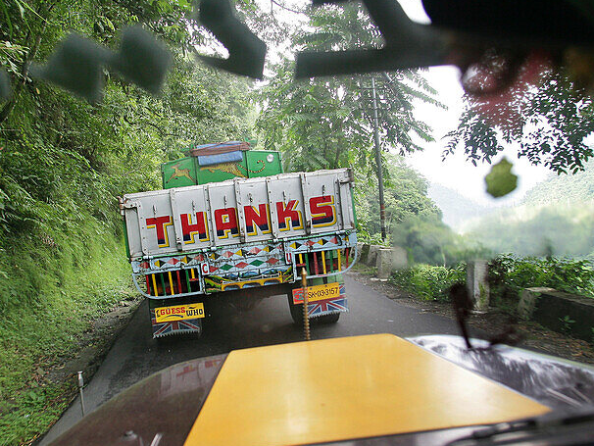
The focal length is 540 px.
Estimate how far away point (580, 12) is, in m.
0.896
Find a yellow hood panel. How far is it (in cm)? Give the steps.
Position in the image: (340, 395)
Endpoints: (202, 409), (548, 409)
Size in the image = 548 - 202 = 346 px
Real size ≈ 71.4 cm
Depth = focal length × real size / size in the image = 540 × 71.4 / 346 = 111.4 cm
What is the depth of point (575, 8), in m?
0.894
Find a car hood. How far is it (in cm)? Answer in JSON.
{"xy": [323, 409], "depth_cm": 107.2}
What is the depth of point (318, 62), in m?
1.095
